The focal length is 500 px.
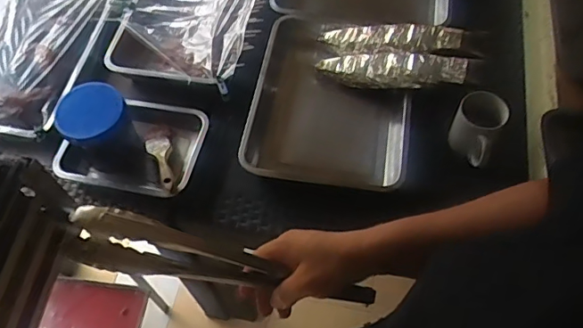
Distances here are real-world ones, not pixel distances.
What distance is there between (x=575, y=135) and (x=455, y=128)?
0.191m

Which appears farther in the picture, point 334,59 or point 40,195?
point 334,59

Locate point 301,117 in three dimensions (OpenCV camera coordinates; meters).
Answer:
(0.021, -0.098, 1.049)

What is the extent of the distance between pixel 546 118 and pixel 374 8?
2.339 feet

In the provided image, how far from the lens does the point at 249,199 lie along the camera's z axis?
2.980ft

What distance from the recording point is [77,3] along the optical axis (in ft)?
3.549

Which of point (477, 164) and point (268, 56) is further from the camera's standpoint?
point (268, 56)

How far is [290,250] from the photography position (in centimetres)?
53.8

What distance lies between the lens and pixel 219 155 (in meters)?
0.946

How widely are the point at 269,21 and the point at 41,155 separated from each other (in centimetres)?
52.5

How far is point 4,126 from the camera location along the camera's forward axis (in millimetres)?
938

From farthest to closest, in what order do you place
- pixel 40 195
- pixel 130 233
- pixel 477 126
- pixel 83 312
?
pixel 83 312 → pixel 477 126 → pixel 40 195 → pixel 130 233

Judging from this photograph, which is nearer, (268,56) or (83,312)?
(268,56)

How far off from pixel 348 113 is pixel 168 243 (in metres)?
0.610

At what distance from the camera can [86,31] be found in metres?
1.038

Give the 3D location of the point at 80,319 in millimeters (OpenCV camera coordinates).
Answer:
(-563, 415, 1336)

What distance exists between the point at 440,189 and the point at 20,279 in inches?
27.12

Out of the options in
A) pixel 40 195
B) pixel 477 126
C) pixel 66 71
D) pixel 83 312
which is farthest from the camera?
pixel 83 312

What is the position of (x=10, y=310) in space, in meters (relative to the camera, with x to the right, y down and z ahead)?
(-0.384, 0.200, 0.683)

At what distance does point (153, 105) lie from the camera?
97.2cm

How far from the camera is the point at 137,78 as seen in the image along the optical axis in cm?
98.3

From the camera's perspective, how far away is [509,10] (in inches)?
65.32

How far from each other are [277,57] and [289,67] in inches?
1.27
